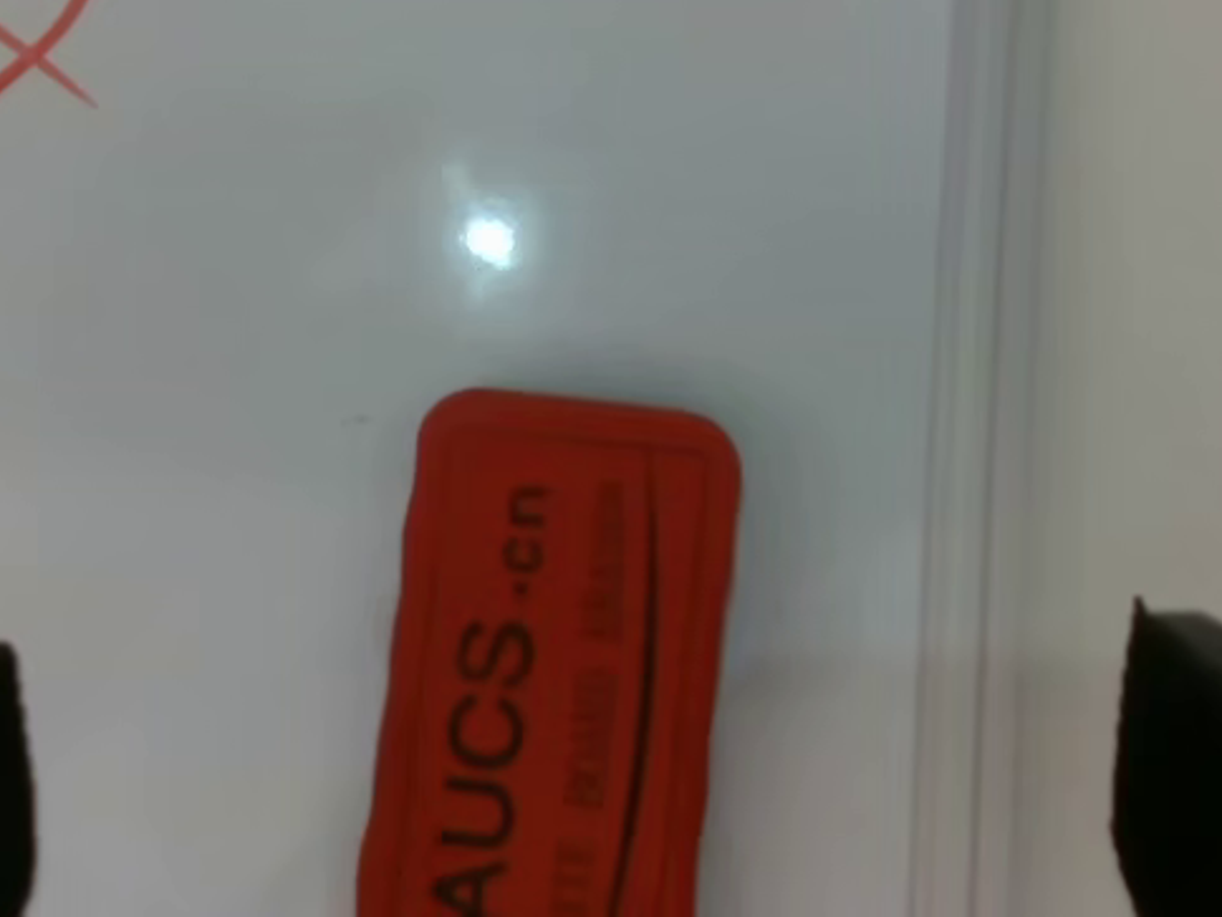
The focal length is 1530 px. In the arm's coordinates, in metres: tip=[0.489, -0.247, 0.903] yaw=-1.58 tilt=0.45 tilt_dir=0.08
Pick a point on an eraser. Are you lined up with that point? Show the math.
Eraser: at (564, 678)
Going straight down, the gripper lands at: (546, 535)
Offset right in the image ≈ 0.003 m
Offset up in the image ≈ -0.023 m
Image right, in the arm's axes = (cos(yaw), sin(yaw)) = (cos(-1.58), sin(-1.58)) = (-0.009, -1.000)
Image up, in the arm's axes = (-sin(yaw), cos(yaw)) = (1.000, -0.009)
Move = offset right · image right + offset up · image up = 0.003 · (-0.009, -1.000) + (-0.023) · (1.000, -0.009) = (-0.023, -0.003) m
Target = tip + move = (0.489, -0.247) + (-0.023, -0.003) = (0.466, -0.250) m
Distance to move = √((-0.023)² + (-0.003)²) = 0.023 m
Lined up (within 0.02 m)? 0.023 ≥ 0.02, so no
